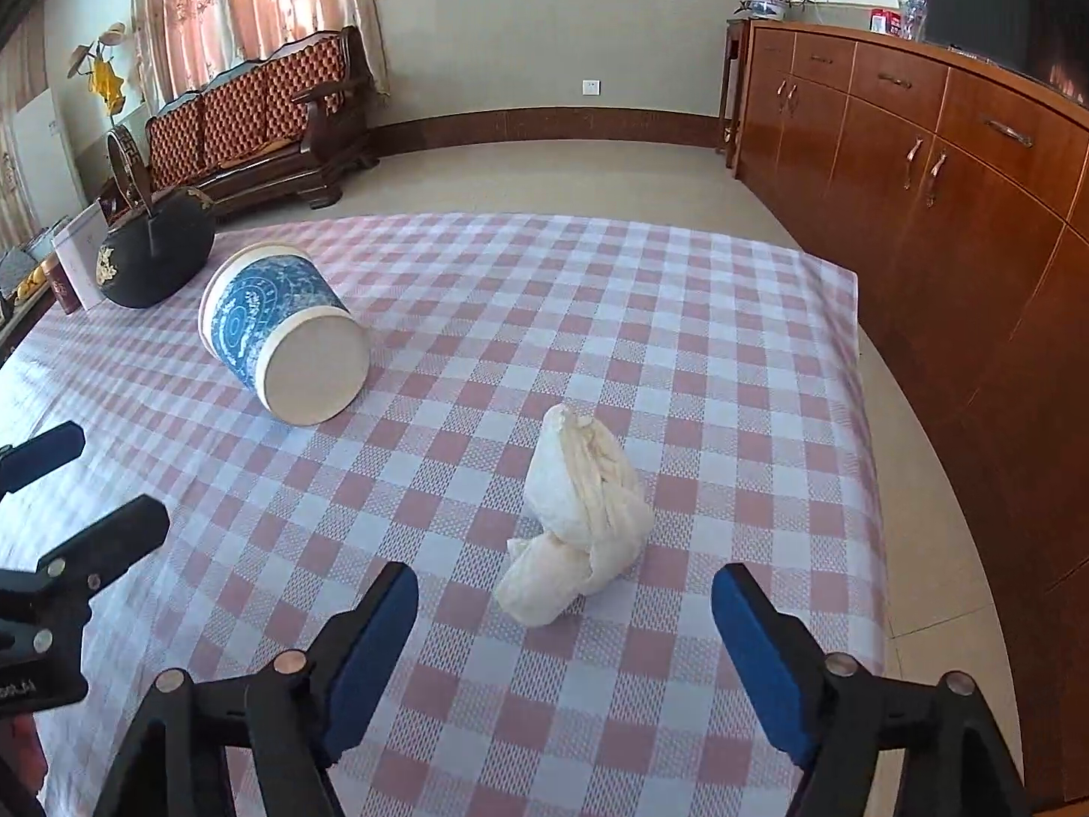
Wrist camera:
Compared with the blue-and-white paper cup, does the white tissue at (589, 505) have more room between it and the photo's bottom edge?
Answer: No
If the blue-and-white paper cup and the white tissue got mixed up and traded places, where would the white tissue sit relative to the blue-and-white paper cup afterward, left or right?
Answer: Left
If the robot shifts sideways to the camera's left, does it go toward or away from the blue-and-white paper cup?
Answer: Toward
